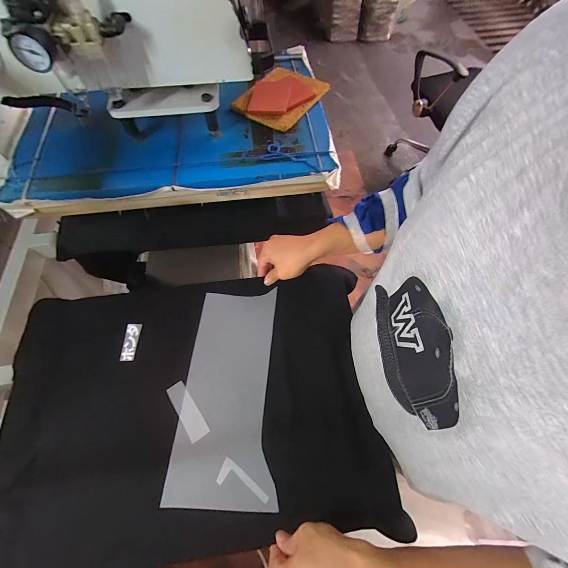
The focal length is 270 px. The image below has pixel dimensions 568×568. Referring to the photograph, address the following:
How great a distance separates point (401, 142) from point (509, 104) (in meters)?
2.277

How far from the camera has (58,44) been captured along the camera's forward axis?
1.133 ft

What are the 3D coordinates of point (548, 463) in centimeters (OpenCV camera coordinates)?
(14.6, 9.9, 15.0)

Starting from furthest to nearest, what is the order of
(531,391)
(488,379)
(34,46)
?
(34,46)
(488,379)
(531,391)

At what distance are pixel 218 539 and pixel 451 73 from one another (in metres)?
2.227

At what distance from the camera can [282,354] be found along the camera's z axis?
1.583 feet

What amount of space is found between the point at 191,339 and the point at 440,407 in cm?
38.6

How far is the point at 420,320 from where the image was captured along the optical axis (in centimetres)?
24.9

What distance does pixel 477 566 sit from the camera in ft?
0.875

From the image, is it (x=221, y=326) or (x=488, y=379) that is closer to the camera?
(x=488, y=379)

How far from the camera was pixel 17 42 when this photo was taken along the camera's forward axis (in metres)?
0.317

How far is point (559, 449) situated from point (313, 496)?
0.336 m

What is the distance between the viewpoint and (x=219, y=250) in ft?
2.238

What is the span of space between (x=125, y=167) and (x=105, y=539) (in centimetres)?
55.8

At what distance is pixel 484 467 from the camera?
0.193m

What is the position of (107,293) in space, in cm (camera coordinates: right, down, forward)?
(-71.3, 3.7, 109.9)

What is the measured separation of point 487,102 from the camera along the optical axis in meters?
0.213

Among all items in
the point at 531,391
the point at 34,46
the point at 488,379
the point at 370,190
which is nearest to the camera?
the point at 531,391

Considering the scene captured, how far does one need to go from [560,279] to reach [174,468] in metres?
0.476

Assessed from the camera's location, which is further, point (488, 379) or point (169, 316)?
point (169, 316)

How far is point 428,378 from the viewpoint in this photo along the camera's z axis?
0.793ft

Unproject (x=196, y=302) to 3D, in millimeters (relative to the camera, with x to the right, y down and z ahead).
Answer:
(-164, 35, 508)

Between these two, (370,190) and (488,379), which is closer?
(488,379)
